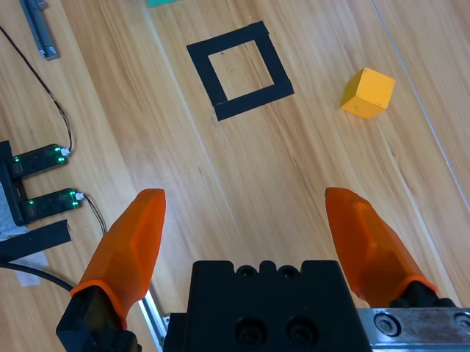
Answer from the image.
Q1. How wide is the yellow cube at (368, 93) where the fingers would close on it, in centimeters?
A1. About 5.5 centimeters, judging by the image.

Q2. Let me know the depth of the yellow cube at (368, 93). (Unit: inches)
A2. Depth: 12.8 inches.

